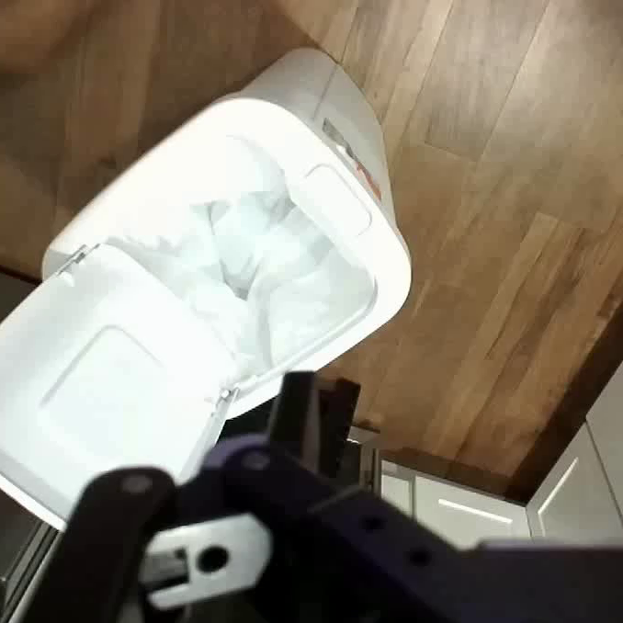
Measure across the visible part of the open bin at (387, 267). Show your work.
Physical size ≈ 32.5 cm
Edge pixels: (99, 195), (260, 404)
Apparent size = √((260 − 99)² + (404 − 195)²) = 264 px
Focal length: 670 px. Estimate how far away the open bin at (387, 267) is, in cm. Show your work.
Distance from the camera = focal length × physical size / apparent size = 670 × 32.5 / 264 = 82.5 cm
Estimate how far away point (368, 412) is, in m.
1.597
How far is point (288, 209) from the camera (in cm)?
102.2
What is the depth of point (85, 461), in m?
0.697
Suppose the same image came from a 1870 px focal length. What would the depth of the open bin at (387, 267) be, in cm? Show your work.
Distance from the camera = focal length × physical size / apparent size = 1870 × 32.5 / 264 = 230.2 cm
